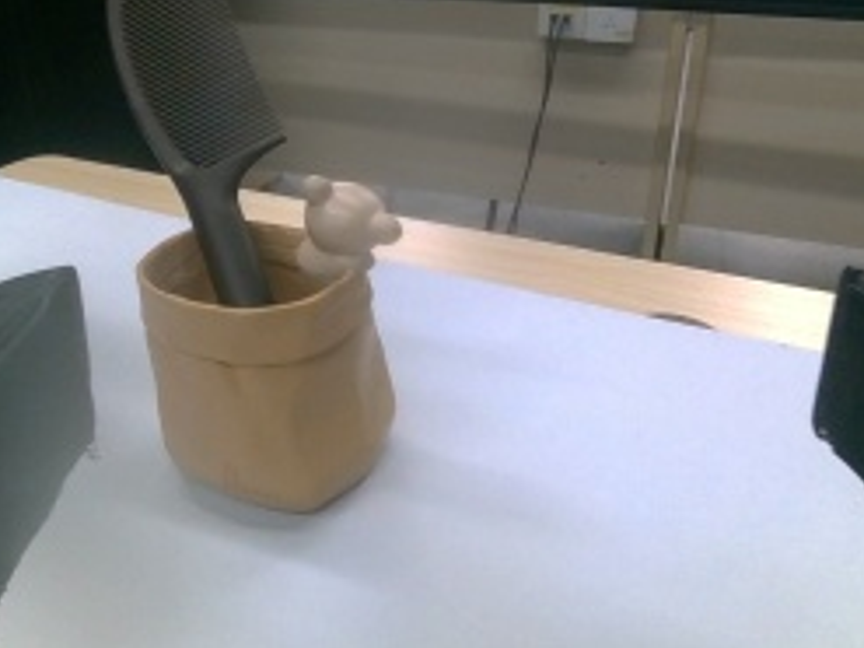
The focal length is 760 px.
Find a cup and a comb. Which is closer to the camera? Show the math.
Cup: at (271, 369), depth: about 23.1 cm
Comb: at (190, 85), depth: about 28.3 cm
Compare the depths: 23.1 < 28.3
Answer: cup
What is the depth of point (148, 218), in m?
0.480
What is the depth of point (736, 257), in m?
1.577
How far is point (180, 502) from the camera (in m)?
0.260
